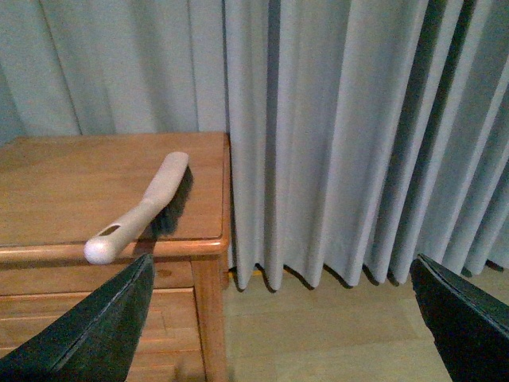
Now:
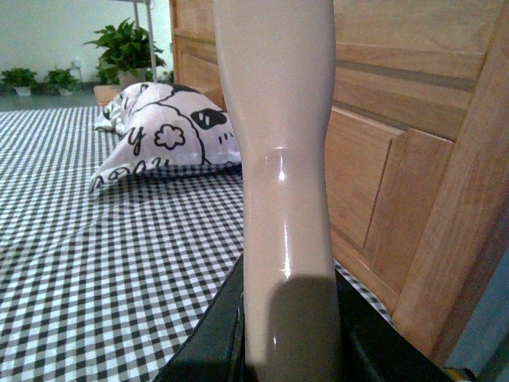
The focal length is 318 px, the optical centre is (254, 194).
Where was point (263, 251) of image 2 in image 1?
moved
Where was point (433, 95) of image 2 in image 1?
out of view
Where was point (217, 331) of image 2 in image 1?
on the gripper
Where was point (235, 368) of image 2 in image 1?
on the gripper
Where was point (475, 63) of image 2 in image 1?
out of view
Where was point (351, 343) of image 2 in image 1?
on the gripper
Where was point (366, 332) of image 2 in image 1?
on the gripper
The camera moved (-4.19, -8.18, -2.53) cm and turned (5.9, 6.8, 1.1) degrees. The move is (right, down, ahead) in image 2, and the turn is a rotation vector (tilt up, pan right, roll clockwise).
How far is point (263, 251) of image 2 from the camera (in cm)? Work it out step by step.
Same point in image 1: it moved, so can't triangulate
Estimated depth ≈ 7.5 cm
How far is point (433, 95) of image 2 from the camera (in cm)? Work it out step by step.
Same point in image 1: out of view, so can't triangulate
Estimated depth ≈ 37.2 cm
